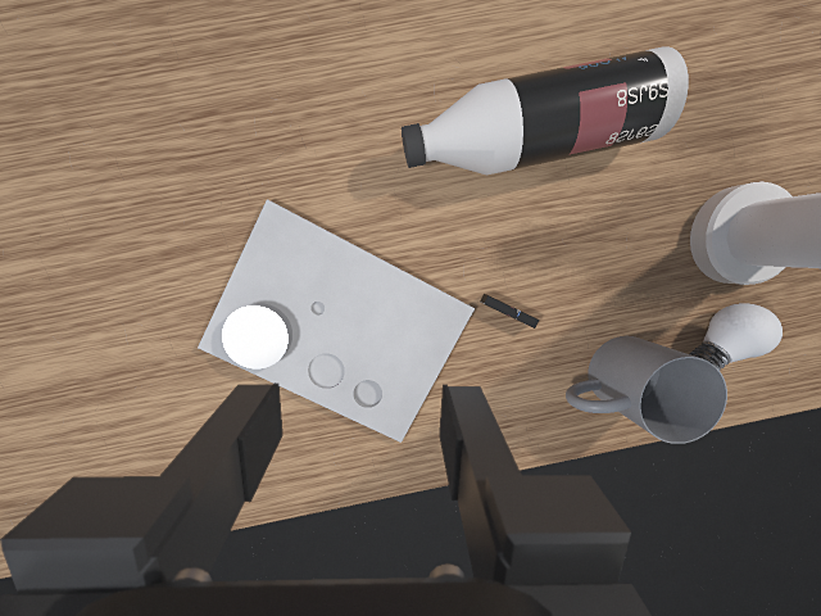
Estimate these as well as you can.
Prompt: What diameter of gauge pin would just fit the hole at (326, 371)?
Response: 3cm.

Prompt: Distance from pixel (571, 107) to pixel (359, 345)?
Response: 25cm.

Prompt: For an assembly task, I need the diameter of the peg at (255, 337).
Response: 5cm.

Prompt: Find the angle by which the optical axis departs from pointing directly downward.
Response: 9 deg.

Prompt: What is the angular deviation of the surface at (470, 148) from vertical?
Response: 46 deg.

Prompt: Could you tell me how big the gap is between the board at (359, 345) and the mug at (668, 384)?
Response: 11cm.

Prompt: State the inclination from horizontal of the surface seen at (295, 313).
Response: 1 deg.

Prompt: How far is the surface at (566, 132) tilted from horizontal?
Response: 37 deg.

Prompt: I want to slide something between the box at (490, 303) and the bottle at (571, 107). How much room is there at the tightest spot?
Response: 10cm.

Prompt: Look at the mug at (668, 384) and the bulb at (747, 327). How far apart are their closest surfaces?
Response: 1cm.

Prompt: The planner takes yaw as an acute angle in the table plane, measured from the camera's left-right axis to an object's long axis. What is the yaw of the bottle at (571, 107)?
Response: 12 deg.

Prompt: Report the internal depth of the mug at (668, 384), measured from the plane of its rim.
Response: 7cm.

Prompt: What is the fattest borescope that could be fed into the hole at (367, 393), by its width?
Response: 3cm.

